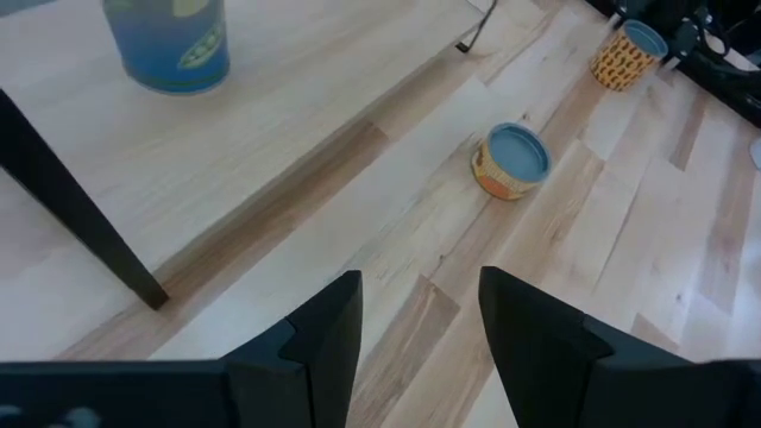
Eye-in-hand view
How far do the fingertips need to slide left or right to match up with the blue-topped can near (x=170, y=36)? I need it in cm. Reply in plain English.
It comes to 13.2 cm left.
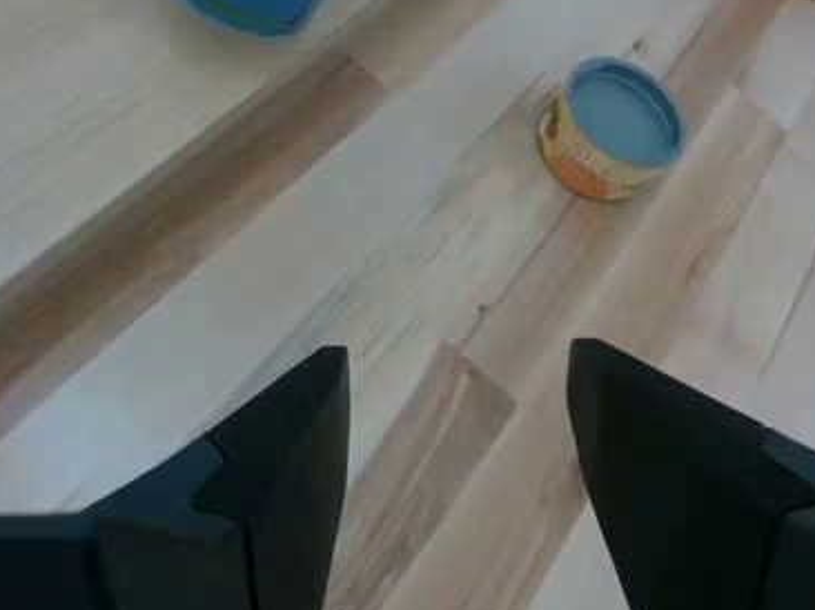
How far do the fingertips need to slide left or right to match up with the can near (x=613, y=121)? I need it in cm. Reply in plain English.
It comes to 9.7 cm right.
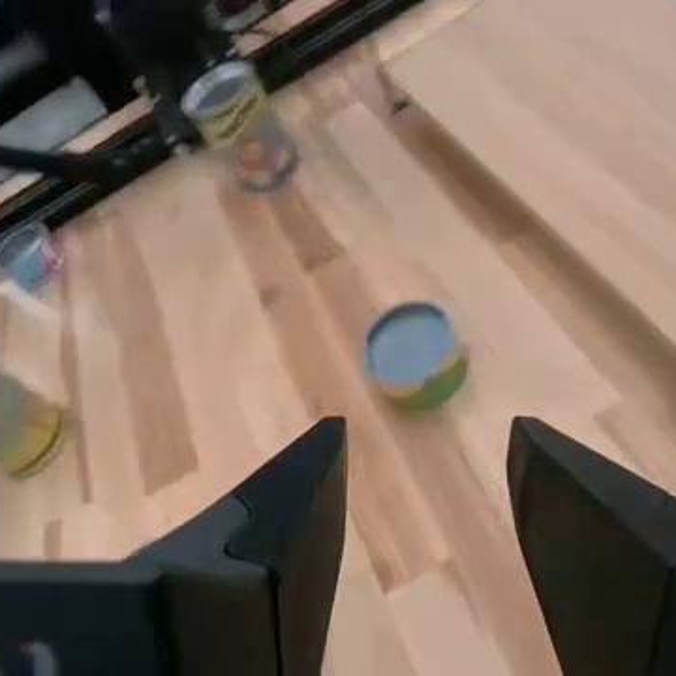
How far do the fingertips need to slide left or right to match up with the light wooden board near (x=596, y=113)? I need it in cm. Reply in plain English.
It comes to 14.4 cm right.
